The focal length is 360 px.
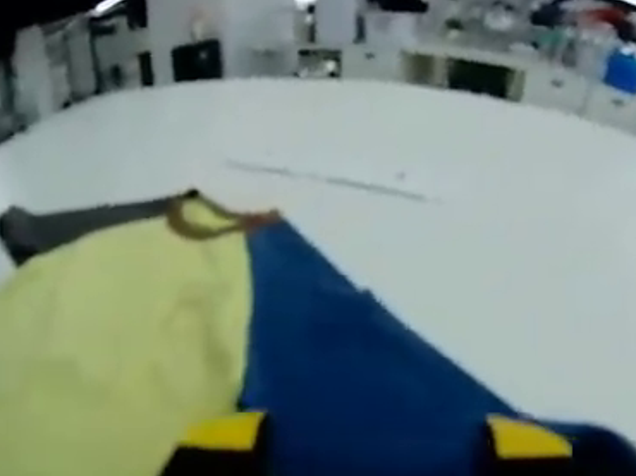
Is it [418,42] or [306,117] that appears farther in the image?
[418,42]

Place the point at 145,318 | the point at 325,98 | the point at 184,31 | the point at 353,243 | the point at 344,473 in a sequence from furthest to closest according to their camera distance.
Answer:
the point at 184,31
the point at 325,98
the point at 353,243
the point at 145,318
the point at 344,473

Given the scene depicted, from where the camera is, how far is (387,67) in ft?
6.866

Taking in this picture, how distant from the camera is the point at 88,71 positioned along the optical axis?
4446 millimetres

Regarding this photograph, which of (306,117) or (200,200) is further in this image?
(306,117)

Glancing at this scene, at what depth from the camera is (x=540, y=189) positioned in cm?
34.0

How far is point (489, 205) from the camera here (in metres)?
0.322

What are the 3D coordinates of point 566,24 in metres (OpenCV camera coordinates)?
(3.428, -3.181, 3.622)

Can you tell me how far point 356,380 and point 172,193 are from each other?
32.2 cm

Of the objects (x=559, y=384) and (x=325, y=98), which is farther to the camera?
(x=325, y=98)

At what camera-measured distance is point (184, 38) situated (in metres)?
2.571

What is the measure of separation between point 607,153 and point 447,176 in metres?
0.334

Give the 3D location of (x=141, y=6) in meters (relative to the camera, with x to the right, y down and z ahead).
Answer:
(-1.757, -2.193, 2.628)

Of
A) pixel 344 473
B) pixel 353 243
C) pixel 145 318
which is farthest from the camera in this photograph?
pixel 353 243

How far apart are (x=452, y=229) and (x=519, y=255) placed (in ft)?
0.206

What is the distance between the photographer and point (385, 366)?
198 millimetres

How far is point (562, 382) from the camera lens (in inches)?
6.53

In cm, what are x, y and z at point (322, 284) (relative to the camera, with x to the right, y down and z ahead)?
(0.3, 3.4, 26.4)

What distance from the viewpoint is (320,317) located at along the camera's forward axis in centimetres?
23.7

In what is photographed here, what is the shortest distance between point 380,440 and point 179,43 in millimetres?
3278

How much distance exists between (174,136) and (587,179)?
0.646 m

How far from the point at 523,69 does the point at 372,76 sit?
0.959 metres

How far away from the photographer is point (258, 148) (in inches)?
19.32
